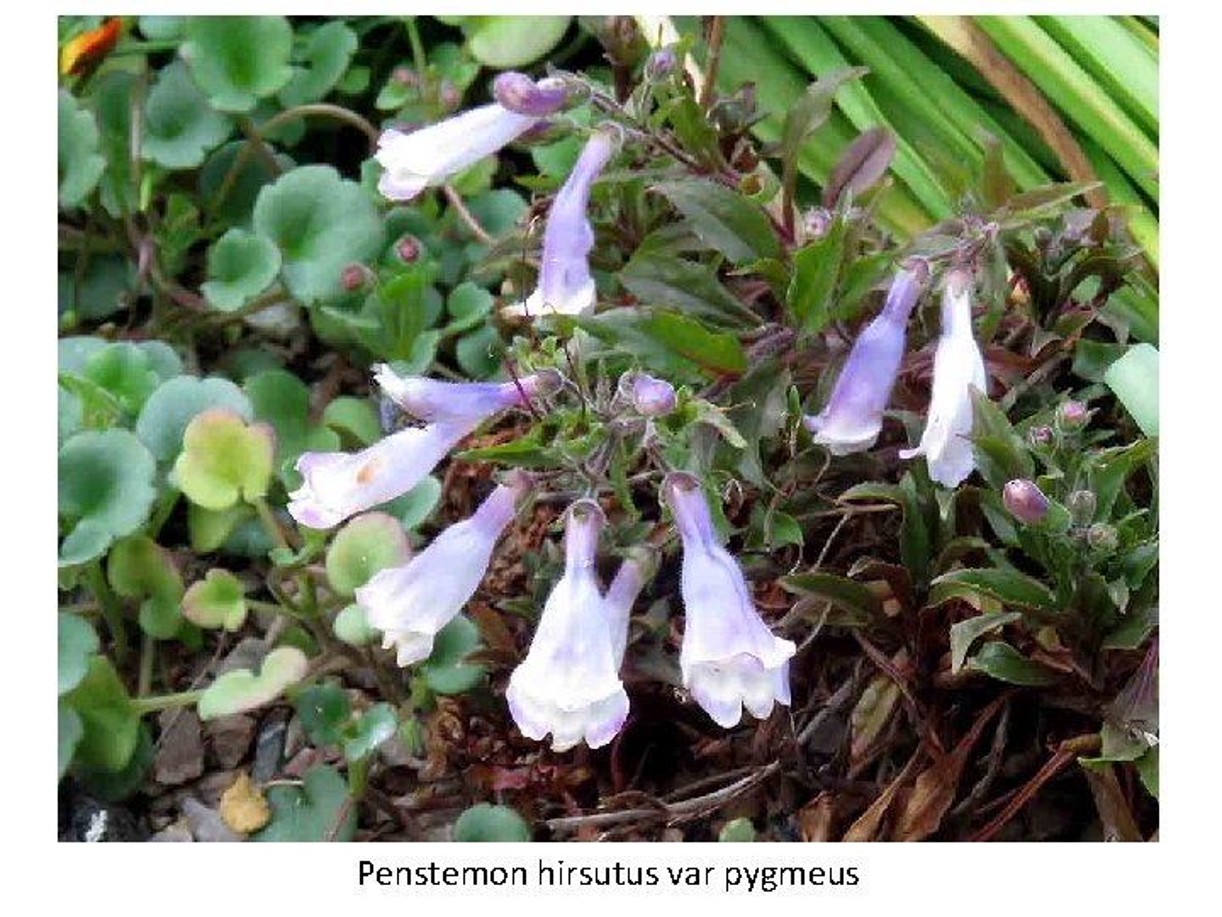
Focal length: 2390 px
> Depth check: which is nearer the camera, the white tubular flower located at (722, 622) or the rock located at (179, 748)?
Pretty sure it's the white tubular flower.
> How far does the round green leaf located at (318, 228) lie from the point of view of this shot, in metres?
The depth is 0.315 m.
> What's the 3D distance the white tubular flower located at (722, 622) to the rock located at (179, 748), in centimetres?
Around 9.2 cm, point to point.
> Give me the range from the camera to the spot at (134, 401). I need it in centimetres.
The depth is 30.1 cm.
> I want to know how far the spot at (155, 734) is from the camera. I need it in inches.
It's about 11.7 in away.
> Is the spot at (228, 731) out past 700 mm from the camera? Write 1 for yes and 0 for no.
0
